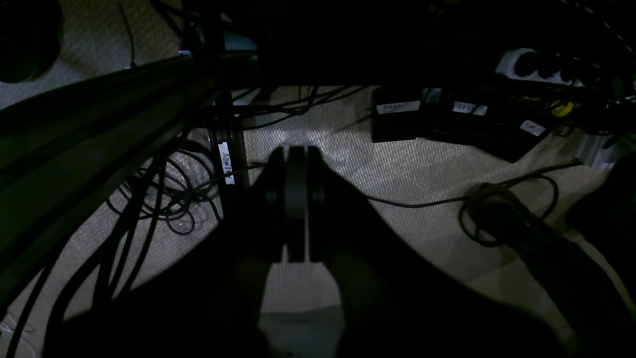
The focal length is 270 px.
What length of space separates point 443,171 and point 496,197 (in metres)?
0.173

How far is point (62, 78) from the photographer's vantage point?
2.105ft

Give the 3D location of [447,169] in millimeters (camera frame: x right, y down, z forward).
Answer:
(358, -27, 750)

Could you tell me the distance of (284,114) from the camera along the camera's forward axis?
655mm

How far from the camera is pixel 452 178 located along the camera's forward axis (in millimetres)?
764

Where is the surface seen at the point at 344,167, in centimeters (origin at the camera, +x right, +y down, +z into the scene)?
(6.9, -3.3, 73.3)

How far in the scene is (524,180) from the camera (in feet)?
2.511

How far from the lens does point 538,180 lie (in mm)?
767

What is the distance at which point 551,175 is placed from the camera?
0.760m

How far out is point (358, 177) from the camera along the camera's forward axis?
75.0cm

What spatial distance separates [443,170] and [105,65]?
2.907ft

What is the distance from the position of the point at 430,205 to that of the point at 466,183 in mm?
115

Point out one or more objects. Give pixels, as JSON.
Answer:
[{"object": "power strip", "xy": [541, 67]}]

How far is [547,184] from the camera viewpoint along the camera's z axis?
774 mm

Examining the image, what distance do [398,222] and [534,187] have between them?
39.6 centimetres
